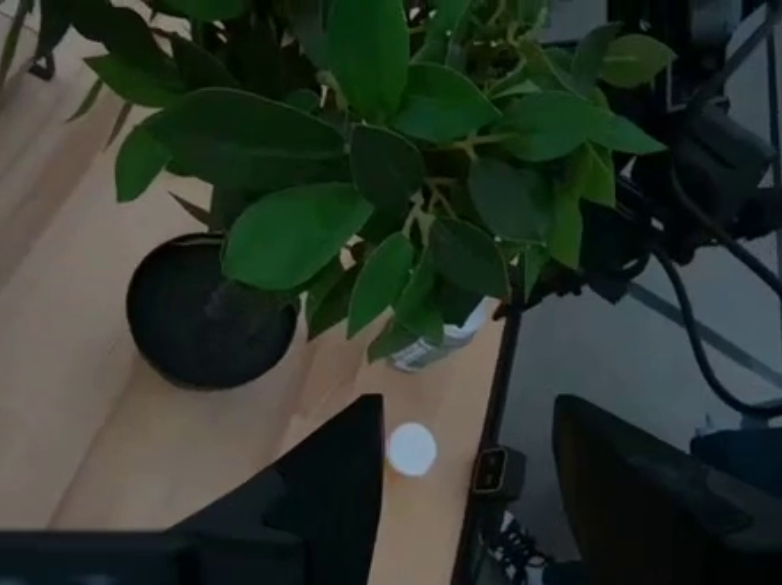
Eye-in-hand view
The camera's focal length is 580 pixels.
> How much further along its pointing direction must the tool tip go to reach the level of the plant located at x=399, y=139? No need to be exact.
5 cm.
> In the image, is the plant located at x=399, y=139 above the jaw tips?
Yes.
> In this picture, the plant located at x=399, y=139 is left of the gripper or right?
Left.
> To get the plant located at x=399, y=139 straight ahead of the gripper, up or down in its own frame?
Up.
